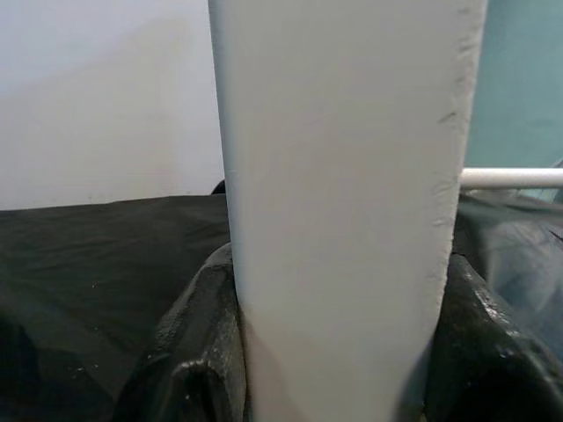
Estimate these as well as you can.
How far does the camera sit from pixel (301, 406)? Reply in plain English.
Maybe 0.074 m.
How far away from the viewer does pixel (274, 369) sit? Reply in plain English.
0.072 m, roughly.
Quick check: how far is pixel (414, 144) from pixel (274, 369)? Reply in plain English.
0.051 m or so.
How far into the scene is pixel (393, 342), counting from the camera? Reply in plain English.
It's roughly 0.067 m from the lens.
